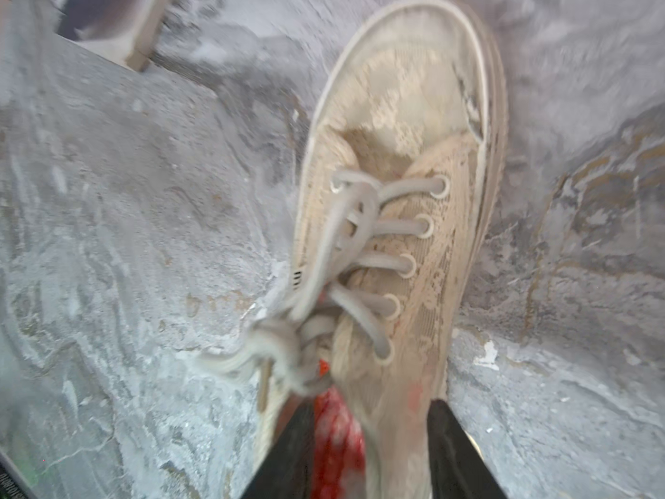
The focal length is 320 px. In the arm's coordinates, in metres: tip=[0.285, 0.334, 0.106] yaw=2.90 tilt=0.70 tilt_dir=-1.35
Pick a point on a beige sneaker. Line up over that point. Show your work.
Beige sneaker: at (406, 145)
Spot straight below the gripper: (379, 418)
Error right in the picture ≈ -0.001 m
Error up in the picture ≈ 0.099 m
Picture right, in the arm's axes = (cos(yaw), sin(yaw)) = (cos(2.90), sin(2.90)) = (-0.971, 0.239)
Picture up, in the arm's axes = (-sin(yaw), cos(yaw)) = (-0.239, -0.971)
Move = error right × picture right + error up × picture up = -0.001 × (-0.971, 0.239) + 0.099 × (-0.239, -0.971) = (-0.023, -0.096) m
New position = tip + move = (0.285, 0.334) + (-0.023, -0.096) = (0.262, 0.238) m
Distance to move = √((-0.023)² + (-0.096)²) = 0.099 m
Lined up before moving (within 0.02 m)? 0.099 ≥ 0.02, so no
